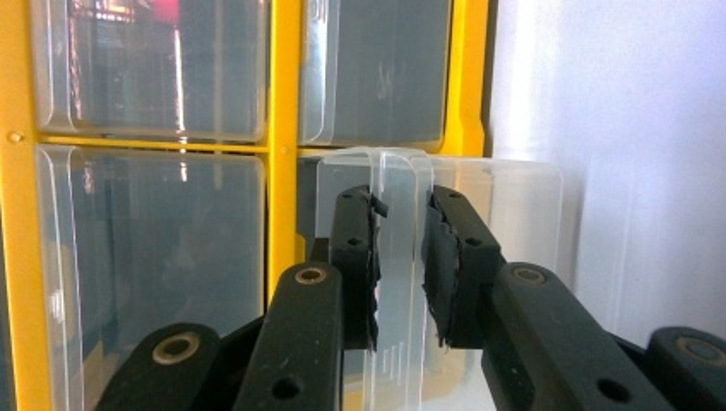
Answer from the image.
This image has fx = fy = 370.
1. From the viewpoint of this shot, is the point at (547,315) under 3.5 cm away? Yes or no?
no
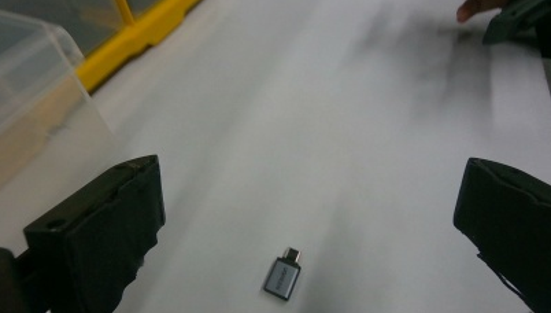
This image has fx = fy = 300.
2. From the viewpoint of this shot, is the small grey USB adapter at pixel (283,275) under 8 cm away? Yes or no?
no
